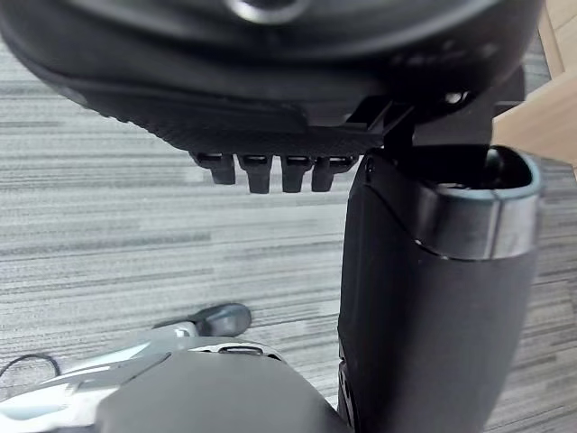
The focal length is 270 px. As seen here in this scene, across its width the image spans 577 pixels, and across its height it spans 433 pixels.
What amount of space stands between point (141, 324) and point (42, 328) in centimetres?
17.7

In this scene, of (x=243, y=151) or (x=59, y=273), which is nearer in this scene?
(x=243, y=151)

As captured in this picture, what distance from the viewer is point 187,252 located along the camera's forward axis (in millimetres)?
568

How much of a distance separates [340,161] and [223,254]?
0.50 metres

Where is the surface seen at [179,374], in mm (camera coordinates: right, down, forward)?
(-46, 55, 103)

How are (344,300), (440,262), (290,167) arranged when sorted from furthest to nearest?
(290,167), (344,300), (440,262)

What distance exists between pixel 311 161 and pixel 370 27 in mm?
91

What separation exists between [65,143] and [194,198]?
27.9 centimetres

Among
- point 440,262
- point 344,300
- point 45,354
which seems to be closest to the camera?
point 440,262

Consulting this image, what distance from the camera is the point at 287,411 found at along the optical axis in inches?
2.91

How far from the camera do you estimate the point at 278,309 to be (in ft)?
1.92

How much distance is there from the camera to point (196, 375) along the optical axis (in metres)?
0.10

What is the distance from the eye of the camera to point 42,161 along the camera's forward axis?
21.46 inches

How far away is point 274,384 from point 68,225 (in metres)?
0.64

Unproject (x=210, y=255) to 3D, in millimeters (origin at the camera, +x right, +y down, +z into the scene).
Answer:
(-191, 54, 575)

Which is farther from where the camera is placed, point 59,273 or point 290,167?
point 59,273

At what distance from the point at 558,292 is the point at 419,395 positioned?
99.7cm

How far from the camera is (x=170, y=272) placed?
1.826 ft

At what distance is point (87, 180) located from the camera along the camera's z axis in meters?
0.56

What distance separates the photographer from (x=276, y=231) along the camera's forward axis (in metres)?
0.61

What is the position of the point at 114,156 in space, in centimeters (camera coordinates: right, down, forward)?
(-39.0, -15.6, 57.0)

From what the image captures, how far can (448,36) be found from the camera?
34mm
